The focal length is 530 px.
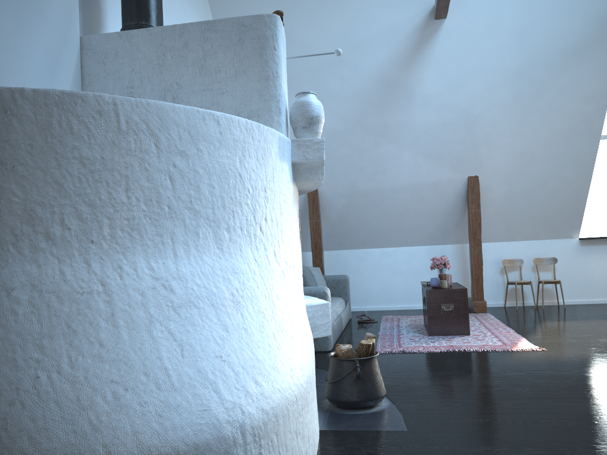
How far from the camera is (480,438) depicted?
260 centimetres

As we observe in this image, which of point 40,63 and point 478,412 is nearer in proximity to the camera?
point 40,63

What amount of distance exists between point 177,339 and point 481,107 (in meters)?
5.69

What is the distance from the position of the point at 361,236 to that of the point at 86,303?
252 inches

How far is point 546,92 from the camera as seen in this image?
6313 mm

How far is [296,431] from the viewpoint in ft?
6.85

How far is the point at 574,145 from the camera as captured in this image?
22.0 feet

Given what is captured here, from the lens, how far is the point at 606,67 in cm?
607

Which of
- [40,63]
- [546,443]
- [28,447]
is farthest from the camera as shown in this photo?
[40,63]

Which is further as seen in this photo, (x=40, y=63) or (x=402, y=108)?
(x=402, y=108)

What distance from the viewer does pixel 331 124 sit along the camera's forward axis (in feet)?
22.5

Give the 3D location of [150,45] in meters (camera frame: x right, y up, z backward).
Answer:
(-0.89, 1.05, -3.04)

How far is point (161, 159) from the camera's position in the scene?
2.06 meters

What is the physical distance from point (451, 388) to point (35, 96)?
297 centimetres

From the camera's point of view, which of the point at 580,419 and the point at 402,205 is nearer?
the point at 580,419

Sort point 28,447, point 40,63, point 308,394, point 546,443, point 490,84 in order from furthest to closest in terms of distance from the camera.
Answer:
point 490,84
point 40,63
point 546,443
point 308,394
point 28,447

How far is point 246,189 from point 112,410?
44.2 inches

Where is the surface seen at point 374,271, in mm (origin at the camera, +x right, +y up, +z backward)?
(1100, -671, -8093)

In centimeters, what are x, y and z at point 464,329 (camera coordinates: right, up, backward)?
(168, -107, -550)

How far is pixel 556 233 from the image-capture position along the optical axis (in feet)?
24.9

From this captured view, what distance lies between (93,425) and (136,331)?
0.33 meters

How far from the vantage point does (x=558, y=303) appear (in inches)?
296

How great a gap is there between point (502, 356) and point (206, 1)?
15.9 feet
